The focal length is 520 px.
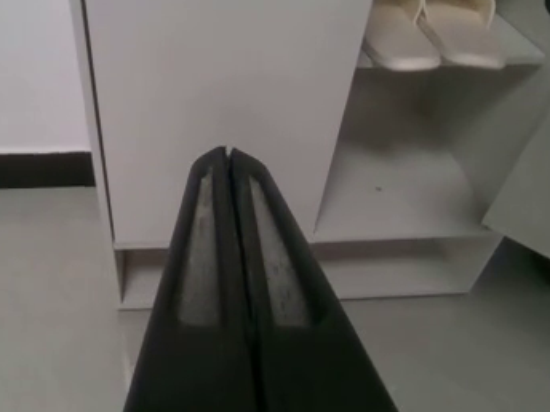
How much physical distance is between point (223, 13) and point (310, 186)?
0.26 meters

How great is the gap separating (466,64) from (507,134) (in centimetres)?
17.2

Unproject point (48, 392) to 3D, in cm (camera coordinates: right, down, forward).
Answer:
(-30.9, 25.6, 68.7)

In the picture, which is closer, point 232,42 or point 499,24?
point 232,42

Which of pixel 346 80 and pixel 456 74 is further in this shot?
pixel 456 74

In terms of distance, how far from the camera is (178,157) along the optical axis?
57.8 centimetres

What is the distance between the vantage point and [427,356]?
32.69 inches

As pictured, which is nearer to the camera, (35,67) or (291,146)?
(291,146)

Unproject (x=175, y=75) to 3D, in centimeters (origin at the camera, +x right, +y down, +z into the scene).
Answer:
(-9.8, -12.8, 50.4)

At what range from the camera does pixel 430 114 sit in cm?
94.9

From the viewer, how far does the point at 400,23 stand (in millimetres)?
677

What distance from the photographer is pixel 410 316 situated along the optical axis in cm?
87.2

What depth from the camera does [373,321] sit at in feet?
2.80

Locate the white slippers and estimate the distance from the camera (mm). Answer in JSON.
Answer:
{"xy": [435, 24], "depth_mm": 676}

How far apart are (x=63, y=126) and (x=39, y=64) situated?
0.12m

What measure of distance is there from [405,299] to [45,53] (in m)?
0.69

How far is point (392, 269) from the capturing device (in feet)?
2.95

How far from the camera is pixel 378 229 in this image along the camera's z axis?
2.534ft
